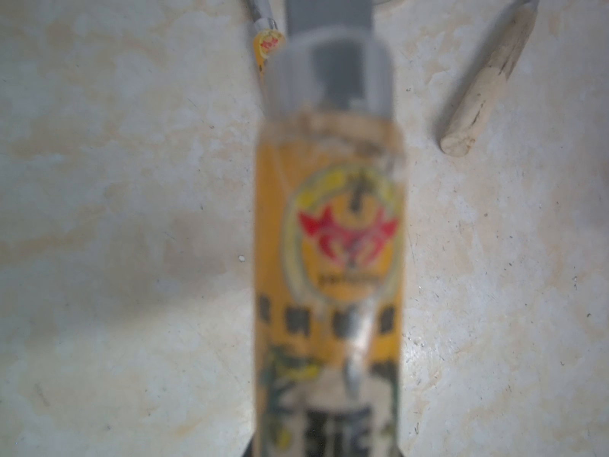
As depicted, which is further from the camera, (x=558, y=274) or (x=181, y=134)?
(x=558, y=274)

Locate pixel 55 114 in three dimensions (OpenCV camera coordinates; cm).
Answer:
(-14.0, -6.0, 15.2)

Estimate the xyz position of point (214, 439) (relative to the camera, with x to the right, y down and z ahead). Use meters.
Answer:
(-0.056, 0.124, 0.156)

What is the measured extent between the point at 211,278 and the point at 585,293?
331 millimetres

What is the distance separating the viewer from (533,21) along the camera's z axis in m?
0.206

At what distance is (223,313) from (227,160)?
92 mm

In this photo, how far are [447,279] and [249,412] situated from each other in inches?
6.68

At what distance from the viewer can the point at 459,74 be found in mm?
209

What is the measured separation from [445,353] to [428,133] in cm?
16.2

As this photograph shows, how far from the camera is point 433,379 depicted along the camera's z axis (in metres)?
0.190

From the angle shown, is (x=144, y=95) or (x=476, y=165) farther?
(x=476, y=165)

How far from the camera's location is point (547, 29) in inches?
9.09

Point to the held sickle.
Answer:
(328, 257)

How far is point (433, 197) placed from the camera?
0.198 m

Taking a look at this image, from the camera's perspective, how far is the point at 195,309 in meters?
0.159

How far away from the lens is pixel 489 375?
20.2cm

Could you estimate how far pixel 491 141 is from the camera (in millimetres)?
212
